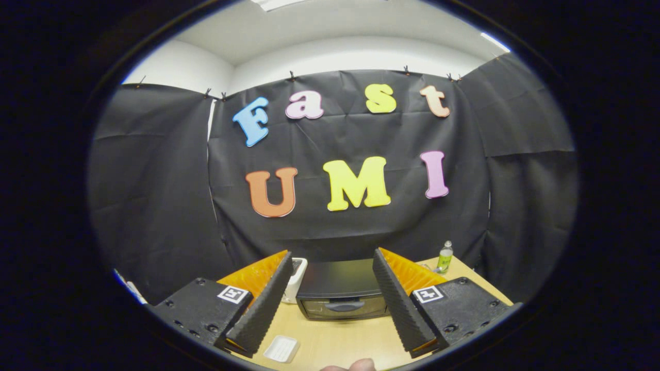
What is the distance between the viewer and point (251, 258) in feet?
2.85

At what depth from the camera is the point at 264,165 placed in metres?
0.89

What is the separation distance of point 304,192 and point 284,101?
26.35 inches

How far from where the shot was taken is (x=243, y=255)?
0.85m

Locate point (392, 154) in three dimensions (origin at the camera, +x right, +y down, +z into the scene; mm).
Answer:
(318, -215, 868)

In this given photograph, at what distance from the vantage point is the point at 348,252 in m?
0.87

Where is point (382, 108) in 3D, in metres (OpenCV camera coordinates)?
(0.283, -0.543, 0.842)

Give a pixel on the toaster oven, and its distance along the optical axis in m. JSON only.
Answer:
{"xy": [341, 293], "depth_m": 0.389}

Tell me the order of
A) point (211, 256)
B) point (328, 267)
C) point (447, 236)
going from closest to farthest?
1. point (328, 267)
2. point (211, 256)
3. point (447, 236)

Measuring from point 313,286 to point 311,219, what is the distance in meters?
0.48

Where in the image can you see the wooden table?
(340, 342)

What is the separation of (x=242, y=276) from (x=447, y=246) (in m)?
0.74

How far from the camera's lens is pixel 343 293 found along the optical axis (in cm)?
39.0

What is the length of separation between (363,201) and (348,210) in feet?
0.32

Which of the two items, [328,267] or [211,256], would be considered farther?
[211,256]

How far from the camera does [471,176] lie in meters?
0.80

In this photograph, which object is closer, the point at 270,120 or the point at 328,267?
the point at 328,267

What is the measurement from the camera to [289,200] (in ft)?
2.89

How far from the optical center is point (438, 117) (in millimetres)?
821
